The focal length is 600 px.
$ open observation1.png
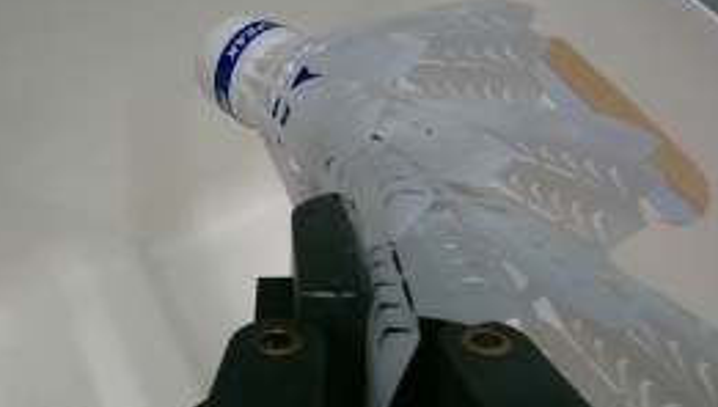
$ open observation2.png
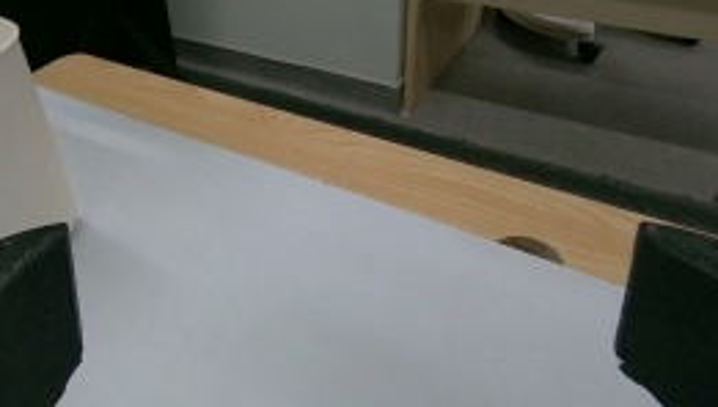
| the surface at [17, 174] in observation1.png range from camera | 20.6 centimetres. |
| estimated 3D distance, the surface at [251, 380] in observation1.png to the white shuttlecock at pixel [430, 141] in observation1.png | 7.8 centimetres. |
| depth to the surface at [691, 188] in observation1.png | 20.1 centimetres. |
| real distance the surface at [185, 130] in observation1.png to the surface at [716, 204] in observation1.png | 18.7 centimetres. |
